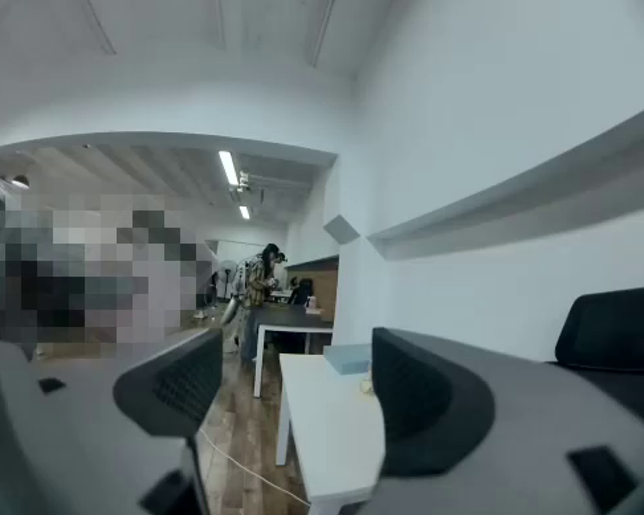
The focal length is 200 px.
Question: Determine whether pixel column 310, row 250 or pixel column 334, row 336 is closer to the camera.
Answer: Pixel column 334, row 336 is the nearer one.

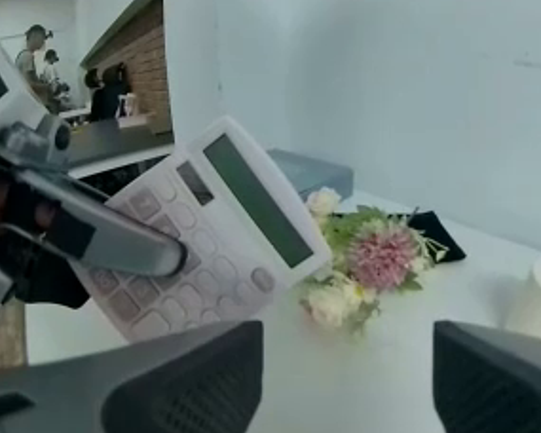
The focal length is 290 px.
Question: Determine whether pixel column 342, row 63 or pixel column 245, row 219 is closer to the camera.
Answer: Pixel column 245, row 219 is the nearer one.

